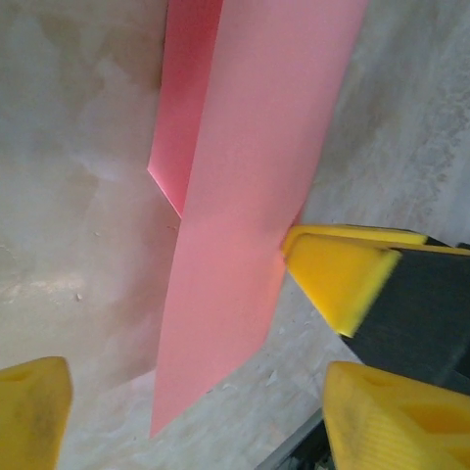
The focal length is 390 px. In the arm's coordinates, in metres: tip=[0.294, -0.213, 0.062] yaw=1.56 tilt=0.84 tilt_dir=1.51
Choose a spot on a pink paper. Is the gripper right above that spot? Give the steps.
Pink paper: at (282, 51)
Where the gripper would land: (85, 297)
Offset right in the picture: about 0.094 m
Offset up in the picture: about 0.068 m
Picture right, in the arm's axes = (cos(yaw), sin(yaw)) = (cos(1.56), sin(1.56)) = (0.011, 1.000)
Picture up, in the arm's axes = (-sin(yaw), cos(yaw)) = (-1.000, 0.011)
Move = offset right * picture right + offset up * picture up = 0.094 * (0.011, 1.000) + 0.068 * (-1.000, 0.011) = (-0.067, 0.095) m
Goal = tip + move = (0.294, -0.213) + (-0.067, 0.095) = (0.227, -0.118) m
Length of the move = sqrt((-0.067)^2 + 0.095^2) = 0.116 m
Lined up (within 0.02 m)? 0.116 >= 0.02, so no
